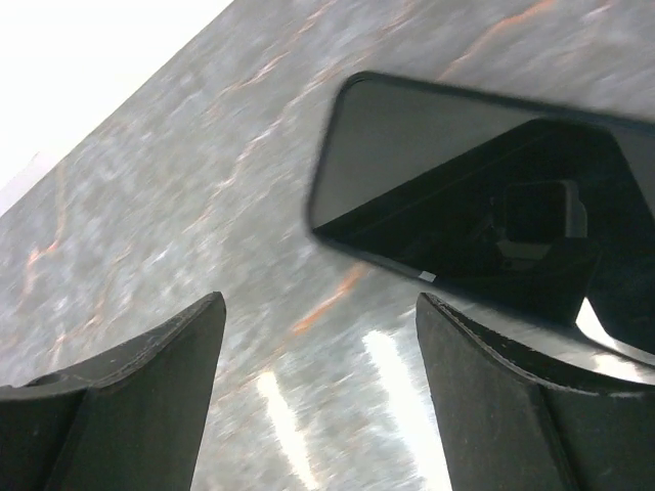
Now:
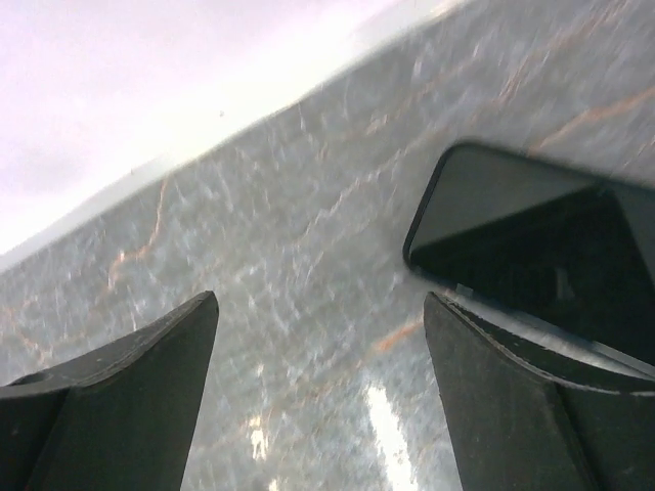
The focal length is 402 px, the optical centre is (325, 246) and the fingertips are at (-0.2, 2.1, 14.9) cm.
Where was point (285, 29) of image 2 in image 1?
out of view
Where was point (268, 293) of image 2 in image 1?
[179, 280]
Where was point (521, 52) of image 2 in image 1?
out of view
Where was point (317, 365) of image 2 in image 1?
[240, 354]
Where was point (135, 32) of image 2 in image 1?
out of view
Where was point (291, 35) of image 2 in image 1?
out of view
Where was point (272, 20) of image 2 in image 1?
out of view
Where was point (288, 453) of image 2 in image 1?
[223, 447]
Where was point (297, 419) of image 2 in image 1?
[228, 412]
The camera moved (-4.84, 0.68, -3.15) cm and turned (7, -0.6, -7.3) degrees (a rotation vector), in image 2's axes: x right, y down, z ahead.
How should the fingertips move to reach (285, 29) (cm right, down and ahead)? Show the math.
In image 1: out of view, so can't triangulate
Estimated depth: about 24.7 cm
Right of the camera: about -2.5 cm
Down from the camera: about -13.5 cm
From the fingertips = (right, down, depth) - fingertips = (-2.5, -13.5, 24.7) - (-0.2, 2.1, 14.9) = (-2.3, -15.6, 9.8) cm
Between the fingers? no
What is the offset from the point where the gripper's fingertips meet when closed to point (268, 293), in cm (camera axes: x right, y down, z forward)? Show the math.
In image 1: (179, 280)
Lens distortion: small
With the camera's turn undone = (179, 280) rotated by (-7, 0.6, 7.3) degrees = (175, 311)
Parallax in x = 175 - 268 = -93 px
Pixels from centre = 175 - 325 = -150 px
Depth = (focal length * move right - pixels from centre * move ahead) / parallax = (402 * (-4.84) - (-150) * (-3.15)) / (-93) = (-1945.68 - 472.5) / (-93) = -2418.18 / (-93) = 26.0 cm
Right of the camera = (x - centre x) * depth / focal length = (268 - 325) * 26.0 / 402 = -3.7 cm
Down from the camera = (y - centre y) * depth / focal length = (293 - 246) * 26.0 / 402 = 3.0 cm
From the fingertips = (right, down, depth) - fingertips = (-3.7, 3.0, 26.0) - (-0.2, 2.1, 14.9) = (-3.5, 0.9, 11.1) cm
Between the fingers? no
